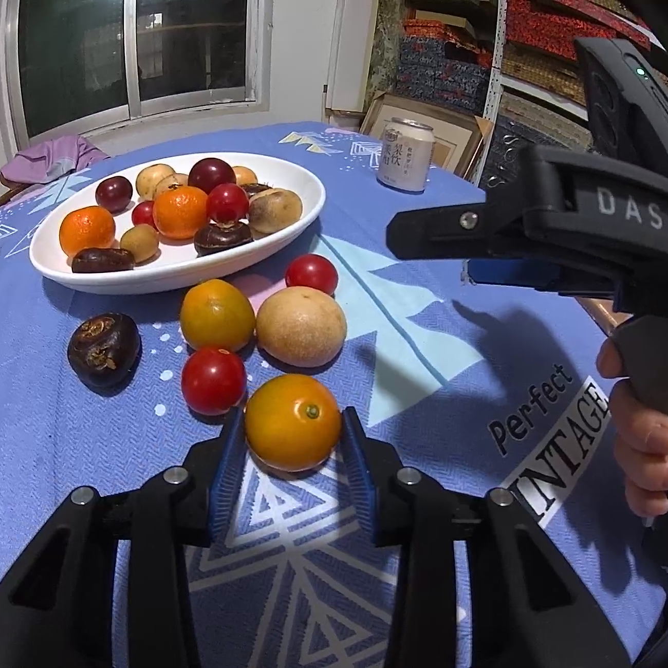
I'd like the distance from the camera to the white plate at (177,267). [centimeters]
15.3 cm.

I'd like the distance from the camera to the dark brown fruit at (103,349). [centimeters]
13.7 cm.

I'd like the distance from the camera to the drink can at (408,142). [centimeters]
29.8 cm.

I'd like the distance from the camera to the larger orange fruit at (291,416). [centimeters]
10.4 cm.

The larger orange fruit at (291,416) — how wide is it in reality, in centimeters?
3.5 cm.

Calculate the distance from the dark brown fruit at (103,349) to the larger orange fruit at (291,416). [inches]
4.0 in.

